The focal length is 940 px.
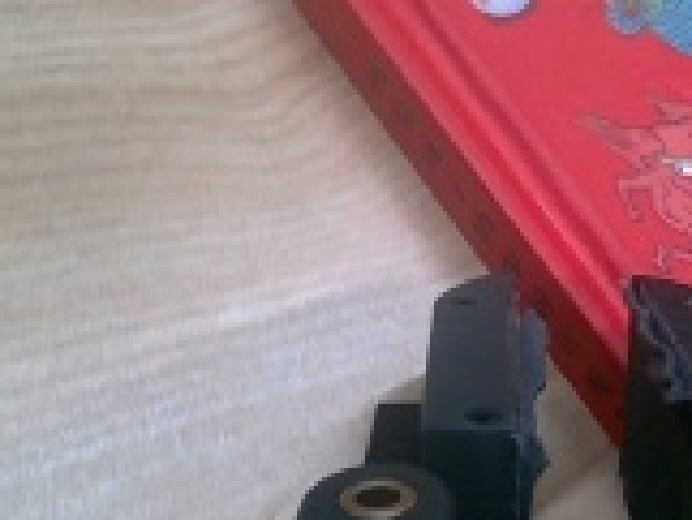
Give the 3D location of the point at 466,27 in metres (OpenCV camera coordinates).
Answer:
(0.014, -0.026, 0.109)

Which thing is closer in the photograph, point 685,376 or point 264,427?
point 685,376

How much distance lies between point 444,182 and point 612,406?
3.3 centimetres

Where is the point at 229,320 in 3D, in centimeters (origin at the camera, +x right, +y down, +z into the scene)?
(-1.3, 0.7, 11.1)

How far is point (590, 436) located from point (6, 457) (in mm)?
64

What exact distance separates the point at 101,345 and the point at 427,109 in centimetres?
4.4

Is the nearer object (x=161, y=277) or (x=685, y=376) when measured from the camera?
(x=685, y=376)

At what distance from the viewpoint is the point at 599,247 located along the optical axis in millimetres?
98

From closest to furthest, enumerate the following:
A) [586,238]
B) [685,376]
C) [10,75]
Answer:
[685,376] → [586,238] → [10,75]

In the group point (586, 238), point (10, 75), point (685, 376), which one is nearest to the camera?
point (685, 376)

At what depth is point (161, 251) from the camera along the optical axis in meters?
0.113

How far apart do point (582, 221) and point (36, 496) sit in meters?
0.064

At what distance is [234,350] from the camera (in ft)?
0.359

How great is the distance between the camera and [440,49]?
0.107 metres

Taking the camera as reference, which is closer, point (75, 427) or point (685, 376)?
point (685, 376)

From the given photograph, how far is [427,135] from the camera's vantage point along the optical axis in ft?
0.353

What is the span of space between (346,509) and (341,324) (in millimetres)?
48

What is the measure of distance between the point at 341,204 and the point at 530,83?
0.095 ft

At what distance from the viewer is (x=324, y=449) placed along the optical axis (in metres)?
0.106

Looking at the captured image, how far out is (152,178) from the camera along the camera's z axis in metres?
0.117

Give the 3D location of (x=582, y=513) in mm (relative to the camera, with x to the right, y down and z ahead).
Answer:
(29, 31, 109)

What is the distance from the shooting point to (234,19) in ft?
0.427

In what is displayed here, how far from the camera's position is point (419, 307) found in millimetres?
117
